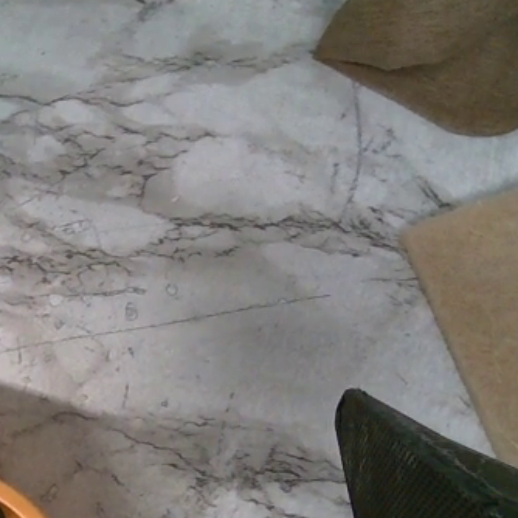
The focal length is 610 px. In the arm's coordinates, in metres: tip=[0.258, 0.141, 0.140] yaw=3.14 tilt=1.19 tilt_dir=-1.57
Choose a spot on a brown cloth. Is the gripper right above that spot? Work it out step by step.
Brown cloth: pixel (444, 37)
Going straight down, the gripper lands at: (157, 465)
Gap right in the image ~ 0.118 m
Gap up in the image ~ 0.163 m
Image right, in the arm's axes = (cos(yaw), sin(yaw)) = (cos(3.14), sin(3.14)) = (-1.000, 0.002)
Image up, in the arm's axes = (-sin(yaw), cos(yaw)) = (-0.002, -1.000)
Move = gap right * image right + gap up * image up = 0.118 * (-1.000, 0.002) + 0.163 * (-0.002, -1.000) = (-0.118, -0.163) m
Target = tip + move = (0.258, 0.141) + (-0.118, -0.163) = (0.140, -0.022) m
Distance to move = sqrt((-0.118)**2 + (-0.163)**2) = 0.201 m
Lined up (within 0.02 m)? 0.201 >= 0.02, so no
